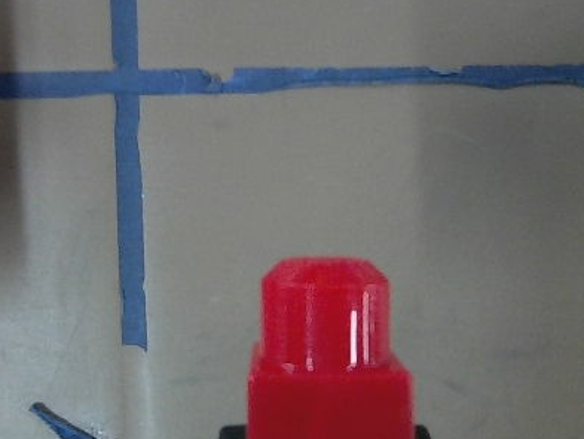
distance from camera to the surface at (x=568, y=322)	0.29 metres
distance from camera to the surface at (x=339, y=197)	0.28 metres
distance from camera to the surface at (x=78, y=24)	0.26 metres
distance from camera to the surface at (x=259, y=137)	0.27 metres
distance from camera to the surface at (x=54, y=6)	0.26 metres
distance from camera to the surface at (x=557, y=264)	0.28 metres
